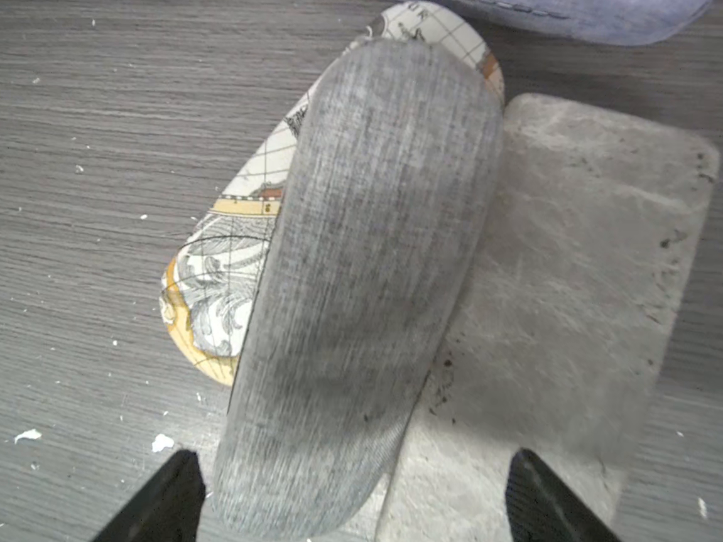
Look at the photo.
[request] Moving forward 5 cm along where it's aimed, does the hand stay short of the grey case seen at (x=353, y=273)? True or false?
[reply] false
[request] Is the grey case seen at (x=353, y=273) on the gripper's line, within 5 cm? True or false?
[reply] true
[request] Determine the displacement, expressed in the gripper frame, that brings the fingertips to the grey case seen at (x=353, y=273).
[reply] left by 0.3 cm, up by 2.9 cm, forward by 3.0 cm
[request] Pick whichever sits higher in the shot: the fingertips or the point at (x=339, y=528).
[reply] the fingertips
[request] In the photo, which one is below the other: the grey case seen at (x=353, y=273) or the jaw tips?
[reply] the jaw tips
